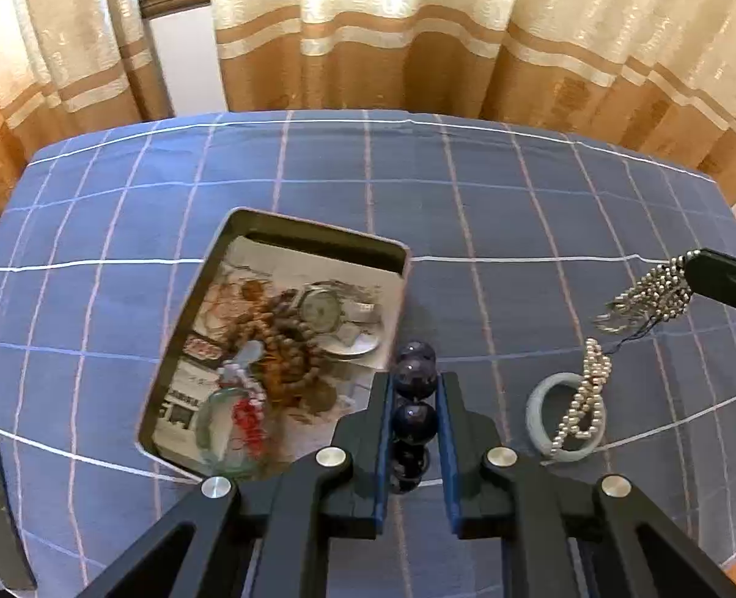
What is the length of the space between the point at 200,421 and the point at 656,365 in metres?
0.399

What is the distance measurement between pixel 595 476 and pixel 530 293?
17.2 cm

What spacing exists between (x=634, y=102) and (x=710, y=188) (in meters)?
0.483

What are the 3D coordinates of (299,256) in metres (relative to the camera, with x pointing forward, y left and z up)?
(0.313, 0.058, 0.035)

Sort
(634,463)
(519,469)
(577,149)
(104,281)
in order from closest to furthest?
(519,469) → (634,463) → (104,281) → (577,149)

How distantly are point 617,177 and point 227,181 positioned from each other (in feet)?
1.548

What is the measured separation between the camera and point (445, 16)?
0.590m

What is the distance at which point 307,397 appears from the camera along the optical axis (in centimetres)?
26.5

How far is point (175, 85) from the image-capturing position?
2.303 feet

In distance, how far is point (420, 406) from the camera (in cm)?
10.7

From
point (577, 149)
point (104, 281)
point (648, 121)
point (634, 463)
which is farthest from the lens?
point (648, 121)

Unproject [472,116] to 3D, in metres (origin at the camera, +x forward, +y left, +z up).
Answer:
(0.742, -0.225, 0.406)

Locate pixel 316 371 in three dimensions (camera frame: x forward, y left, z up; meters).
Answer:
(0.249, 0.035, -0.049)

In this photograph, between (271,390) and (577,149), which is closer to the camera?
(271,390)

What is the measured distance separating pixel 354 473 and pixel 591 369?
0.840 ft

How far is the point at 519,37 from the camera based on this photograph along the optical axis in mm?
571

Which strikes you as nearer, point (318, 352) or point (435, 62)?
point (318, 352)

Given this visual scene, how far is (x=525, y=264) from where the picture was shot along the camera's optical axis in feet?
1.074

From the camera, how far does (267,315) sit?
266 mm

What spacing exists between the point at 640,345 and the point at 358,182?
322mm

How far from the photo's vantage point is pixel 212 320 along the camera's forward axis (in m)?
0.282

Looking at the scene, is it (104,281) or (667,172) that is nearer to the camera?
(104,281)

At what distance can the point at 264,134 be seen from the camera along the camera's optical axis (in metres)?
0.377
